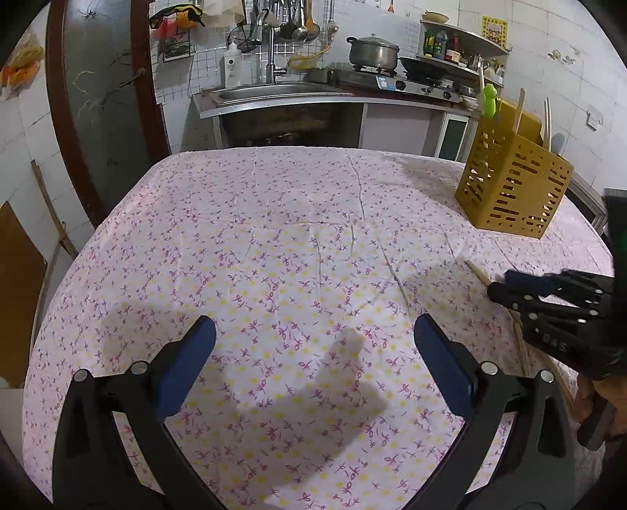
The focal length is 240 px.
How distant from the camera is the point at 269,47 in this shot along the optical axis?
82.1 cm

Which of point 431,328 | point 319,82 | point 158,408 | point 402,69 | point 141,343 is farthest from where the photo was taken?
point 402,69

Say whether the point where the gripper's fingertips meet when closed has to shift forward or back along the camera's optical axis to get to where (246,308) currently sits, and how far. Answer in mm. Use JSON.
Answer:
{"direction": "forward", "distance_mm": 33}

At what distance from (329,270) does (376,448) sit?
13.6cm

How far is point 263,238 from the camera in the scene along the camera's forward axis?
21.4 centimetres

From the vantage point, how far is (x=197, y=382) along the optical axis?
0.399 feet

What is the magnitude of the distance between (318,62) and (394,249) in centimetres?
135.7

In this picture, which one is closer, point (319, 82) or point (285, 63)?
point (285, 63)

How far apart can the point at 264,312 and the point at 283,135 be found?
0.837m

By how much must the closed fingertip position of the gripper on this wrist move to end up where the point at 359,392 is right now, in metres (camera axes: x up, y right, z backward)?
(-0.050, 0.028, 0.005)

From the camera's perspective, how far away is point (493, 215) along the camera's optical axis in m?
0.236

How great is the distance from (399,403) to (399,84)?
3.862 ft

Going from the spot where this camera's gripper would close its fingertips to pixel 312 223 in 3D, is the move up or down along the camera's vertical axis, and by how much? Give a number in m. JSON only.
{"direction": "up", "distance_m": 0.061}

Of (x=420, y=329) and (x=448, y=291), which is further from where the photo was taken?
(x=448, y=291)

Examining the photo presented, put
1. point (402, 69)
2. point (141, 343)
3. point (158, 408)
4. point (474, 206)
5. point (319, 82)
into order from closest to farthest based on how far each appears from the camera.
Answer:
1. point (158, 408)
2. point (141, 343)
3. point (474, 206)
4. point (319, 82)
5. point (402, 69)

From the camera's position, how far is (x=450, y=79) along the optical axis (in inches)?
53.01

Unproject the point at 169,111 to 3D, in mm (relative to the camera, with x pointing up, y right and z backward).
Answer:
(700, -725, -918)

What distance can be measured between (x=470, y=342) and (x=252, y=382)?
15.8 centimetres

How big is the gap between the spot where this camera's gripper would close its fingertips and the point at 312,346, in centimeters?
3.1

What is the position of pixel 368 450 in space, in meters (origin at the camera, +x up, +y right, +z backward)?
(-0.113, 0.031, -0.100)

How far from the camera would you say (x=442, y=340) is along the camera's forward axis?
83 millimetres

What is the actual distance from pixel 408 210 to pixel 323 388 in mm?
206

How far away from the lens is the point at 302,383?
0.129m

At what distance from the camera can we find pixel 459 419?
10.7 cm

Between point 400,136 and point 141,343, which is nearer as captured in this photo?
point 141,343

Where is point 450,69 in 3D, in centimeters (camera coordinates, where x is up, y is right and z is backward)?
(142.0, 108.1, -127.1)

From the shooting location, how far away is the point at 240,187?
275 mm
